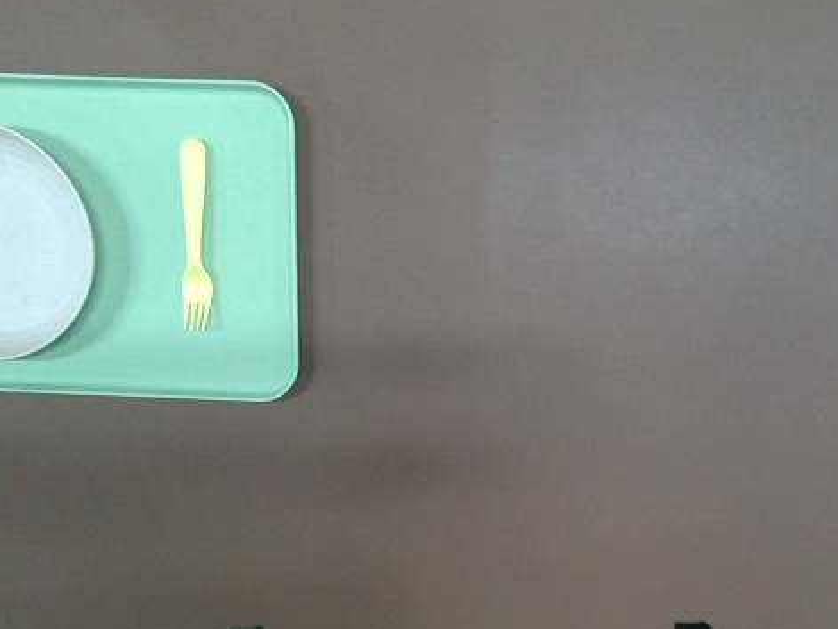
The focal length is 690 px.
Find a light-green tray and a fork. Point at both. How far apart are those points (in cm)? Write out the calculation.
Light-green tray: pixel (113, 131), depth ≈ 57.3 cm
Fork: pixel (193, 152), depth ≈ 57.2 cm
Offset across the image ≈ 7.1 cm
Depth offset = 57.3 - 57.2 = 0.1 cm
Total distance = √(offset across the image² + depth offset²) = √(7.1² + 0.1²) = 7.1 cm
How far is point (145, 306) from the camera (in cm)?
59.8
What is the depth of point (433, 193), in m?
0.575
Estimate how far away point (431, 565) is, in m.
0.631
